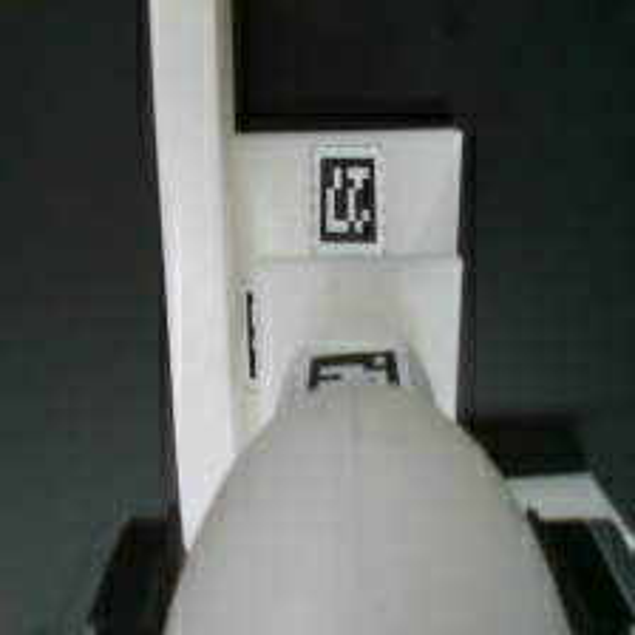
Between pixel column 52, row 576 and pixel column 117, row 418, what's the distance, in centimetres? 5.6 centimeters
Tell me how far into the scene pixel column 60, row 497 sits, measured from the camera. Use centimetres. 19.7 centimeters
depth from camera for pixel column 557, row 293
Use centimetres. 18.6 centimeters
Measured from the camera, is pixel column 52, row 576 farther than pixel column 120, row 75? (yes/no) yes
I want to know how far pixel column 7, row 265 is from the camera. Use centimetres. 18.1 centimeters
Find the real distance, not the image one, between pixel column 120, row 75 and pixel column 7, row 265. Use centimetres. 6.5 centimeters
